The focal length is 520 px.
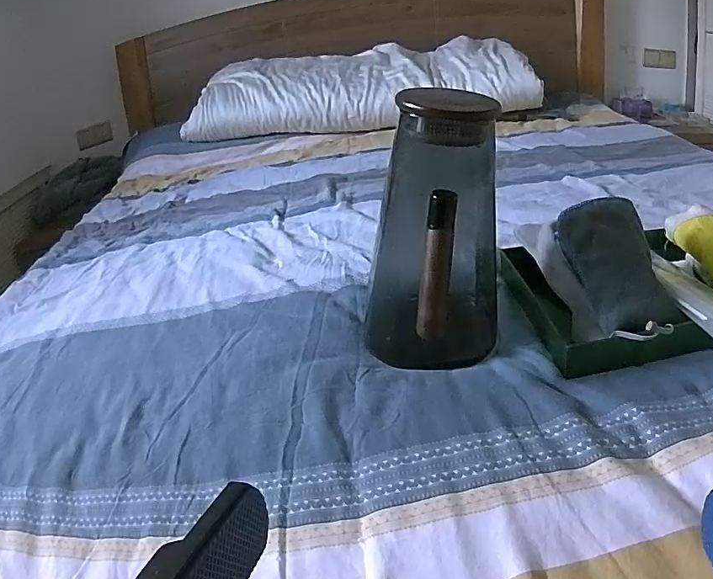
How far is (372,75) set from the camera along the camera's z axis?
142.3 centimetres

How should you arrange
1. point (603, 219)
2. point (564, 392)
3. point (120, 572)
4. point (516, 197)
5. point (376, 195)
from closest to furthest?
point (120, 572), point (564, 392), point (603, 219), point (516, 197), point (376, 195)

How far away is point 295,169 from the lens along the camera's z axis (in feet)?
4.039

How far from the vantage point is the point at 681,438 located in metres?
0.318

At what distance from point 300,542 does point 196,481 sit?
113mm

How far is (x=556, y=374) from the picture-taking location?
1.370ft

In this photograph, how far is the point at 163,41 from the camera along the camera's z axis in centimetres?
169.4

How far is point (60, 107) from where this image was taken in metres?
1.806

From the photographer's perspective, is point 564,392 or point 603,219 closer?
point 564,392

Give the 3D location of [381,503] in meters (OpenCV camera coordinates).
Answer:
(0.013, 0.143, 0.330)

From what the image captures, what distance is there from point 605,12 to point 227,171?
155.2 centimetres

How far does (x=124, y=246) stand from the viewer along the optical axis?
970 millimetres

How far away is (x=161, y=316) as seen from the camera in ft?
2.127

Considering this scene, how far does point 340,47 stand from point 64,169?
3.833 feet

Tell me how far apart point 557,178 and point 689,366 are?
1.884 ft

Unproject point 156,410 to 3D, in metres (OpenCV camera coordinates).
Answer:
(-0.199, 0.109, 0.471)

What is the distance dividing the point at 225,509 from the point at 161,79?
1.989 m

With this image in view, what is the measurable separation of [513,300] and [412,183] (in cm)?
20.1

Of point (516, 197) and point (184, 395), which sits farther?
point (516, 197)

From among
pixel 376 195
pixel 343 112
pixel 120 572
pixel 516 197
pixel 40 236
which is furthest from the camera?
pixel 40 236

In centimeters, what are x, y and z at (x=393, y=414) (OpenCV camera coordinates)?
(2.8, 9.9, 40.7)

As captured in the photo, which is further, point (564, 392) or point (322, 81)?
point (322, 81)

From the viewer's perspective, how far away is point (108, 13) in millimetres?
1656
